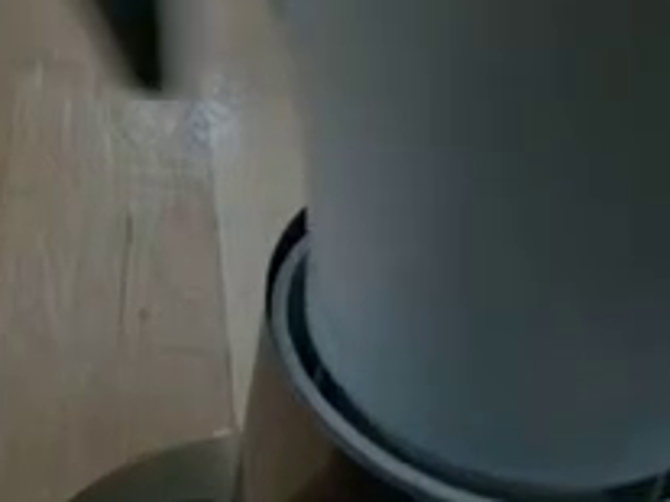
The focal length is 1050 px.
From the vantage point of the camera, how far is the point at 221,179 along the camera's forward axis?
0.715 ft

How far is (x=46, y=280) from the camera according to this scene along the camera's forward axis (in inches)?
7.26

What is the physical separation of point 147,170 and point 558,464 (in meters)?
0.159

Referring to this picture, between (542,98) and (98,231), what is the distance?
15.7 centimetres

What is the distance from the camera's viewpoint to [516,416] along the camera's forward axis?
0.066m

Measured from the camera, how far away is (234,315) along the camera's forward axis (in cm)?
18.6

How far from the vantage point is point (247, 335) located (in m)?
0.182

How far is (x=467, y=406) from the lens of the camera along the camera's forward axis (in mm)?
67

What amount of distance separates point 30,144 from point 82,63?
0.035 metres

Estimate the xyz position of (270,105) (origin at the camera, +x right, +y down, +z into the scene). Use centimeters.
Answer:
(-1.5, -3.2, 24.5)

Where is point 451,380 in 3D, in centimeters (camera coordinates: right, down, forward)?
(0.7, 0.8, 6.6)

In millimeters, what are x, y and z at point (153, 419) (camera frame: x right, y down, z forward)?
(-29, 27, 163)

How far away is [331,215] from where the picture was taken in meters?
0.066

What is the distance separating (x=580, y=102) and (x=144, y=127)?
0.611 feet

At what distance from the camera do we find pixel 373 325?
0.067 m

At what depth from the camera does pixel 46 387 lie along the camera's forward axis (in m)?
0.164

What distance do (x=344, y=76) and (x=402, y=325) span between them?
0.016 m
